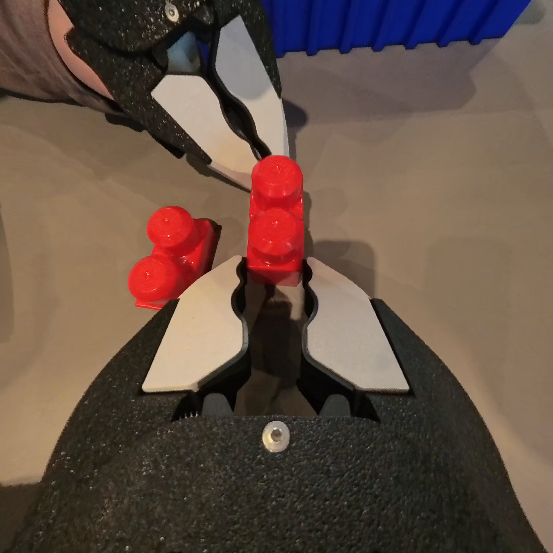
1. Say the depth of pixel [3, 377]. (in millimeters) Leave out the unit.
146
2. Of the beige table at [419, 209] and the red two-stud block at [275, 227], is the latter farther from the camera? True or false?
false
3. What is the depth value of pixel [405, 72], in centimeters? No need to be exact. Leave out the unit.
22
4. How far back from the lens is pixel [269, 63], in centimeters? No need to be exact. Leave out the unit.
13
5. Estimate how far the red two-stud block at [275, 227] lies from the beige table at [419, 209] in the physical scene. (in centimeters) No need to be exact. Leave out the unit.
13
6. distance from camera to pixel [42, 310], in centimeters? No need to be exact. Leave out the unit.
16
